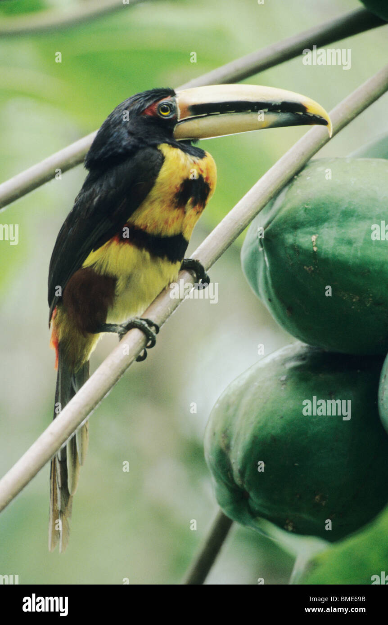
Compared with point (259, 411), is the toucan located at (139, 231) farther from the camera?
Yes
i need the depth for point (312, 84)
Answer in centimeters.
86.7 centimeters
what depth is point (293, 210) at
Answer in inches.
26.2 inches
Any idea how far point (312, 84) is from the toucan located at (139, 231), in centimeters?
20.7 centimeters
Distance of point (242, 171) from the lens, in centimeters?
83.8 centimeters
